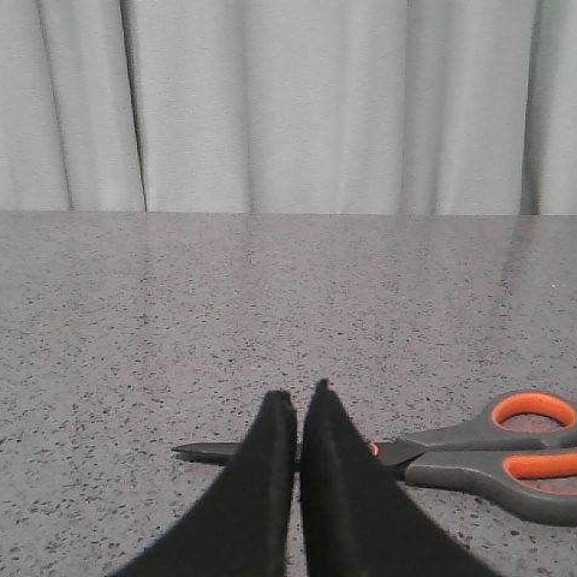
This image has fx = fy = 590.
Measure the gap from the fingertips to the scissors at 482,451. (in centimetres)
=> Approx. 16.1 centimetres.
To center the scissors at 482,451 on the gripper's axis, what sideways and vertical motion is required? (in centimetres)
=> Right: 7.8 centimetres; down: 8.9 centimetres.
